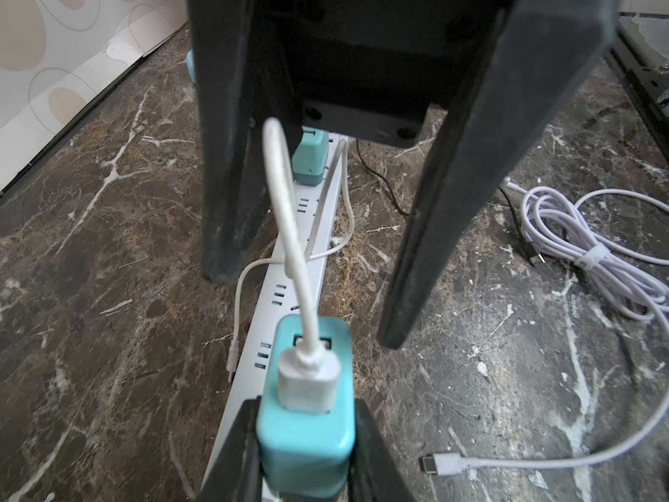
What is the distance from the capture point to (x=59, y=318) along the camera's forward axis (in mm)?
212

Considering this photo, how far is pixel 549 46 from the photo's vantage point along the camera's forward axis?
0.196ft

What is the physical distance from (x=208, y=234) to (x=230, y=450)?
5.3 centimetres

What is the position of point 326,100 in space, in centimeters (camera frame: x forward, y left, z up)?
(11.0, 0.4, 5.4)

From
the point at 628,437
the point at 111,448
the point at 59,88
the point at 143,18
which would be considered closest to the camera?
the point at 111,448

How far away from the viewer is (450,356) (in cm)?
22.7

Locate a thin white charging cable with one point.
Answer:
[286,209]

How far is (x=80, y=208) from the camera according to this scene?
0.27 metres

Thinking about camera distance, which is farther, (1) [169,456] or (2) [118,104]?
(2) [118,104]

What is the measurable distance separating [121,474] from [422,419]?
20.0 cm

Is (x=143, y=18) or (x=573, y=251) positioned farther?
(x=143, y=18)

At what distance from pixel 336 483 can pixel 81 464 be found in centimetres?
20.2

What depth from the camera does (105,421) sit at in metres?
0.18

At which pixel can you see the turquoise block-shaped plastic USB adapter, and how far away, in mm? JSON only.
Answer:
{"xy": [304, 451], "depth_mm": 70}

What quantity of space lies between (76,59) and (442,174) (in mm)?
581

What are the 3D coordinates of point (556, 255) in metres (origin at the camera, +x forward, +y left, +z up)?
(0.277, -0.195, -0.004)

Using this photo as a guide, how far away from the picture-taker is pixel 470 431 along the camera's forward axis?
202 millimetres

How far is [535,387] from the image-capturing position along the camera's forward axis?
221mm

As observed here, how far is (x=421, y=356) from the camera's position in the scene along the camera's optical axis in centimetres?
22.5
